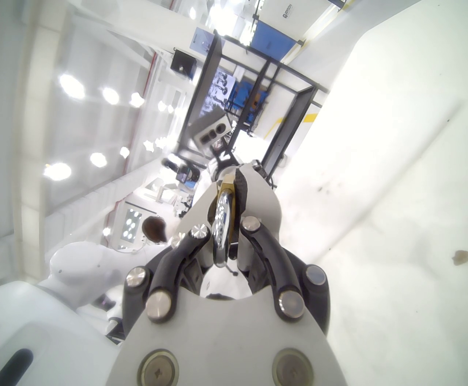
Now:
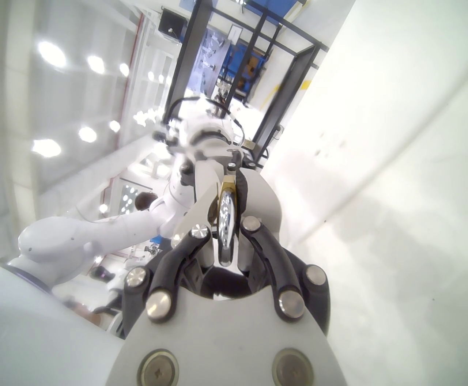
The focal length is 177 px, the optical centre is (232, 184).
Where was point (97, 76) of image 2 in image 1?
[110, 107]
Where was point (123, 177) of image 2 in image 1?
[128, 201]
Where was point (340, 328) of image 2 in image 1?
[349, 342]
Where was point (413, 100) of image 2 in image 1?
[397, 149]
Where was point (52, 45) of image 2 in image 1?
[71, 78]
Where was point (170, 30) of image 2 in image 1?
[181, 68]
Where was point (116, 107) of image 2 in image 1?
[127, 135]
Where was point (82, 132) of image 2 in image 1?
[93, 157]
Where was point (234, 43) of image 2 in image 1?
[238, 80]
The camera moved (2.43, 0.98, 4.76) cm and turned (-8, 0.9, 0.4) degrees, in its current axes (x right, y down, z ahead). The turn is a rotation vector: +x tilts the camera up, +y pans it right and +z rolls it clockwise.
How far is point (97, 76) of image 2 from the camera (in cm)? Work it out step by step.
Same point in image 1: (110, 107)
Lens distortion: too large to triangulate
Depth ≈ 350.5 cm
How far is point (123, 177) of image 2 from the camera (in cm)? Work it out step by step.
Same point in image 1: (128, 201)
Lens distortion: small
With the camera's turn undone = (128, 201) rotated by (8, -0.9, -0.4) degrees = (125, 177)
Shift in x = 125 - 123 = 2 px, too small to triangulate
Depth ≈ 527.9 cm
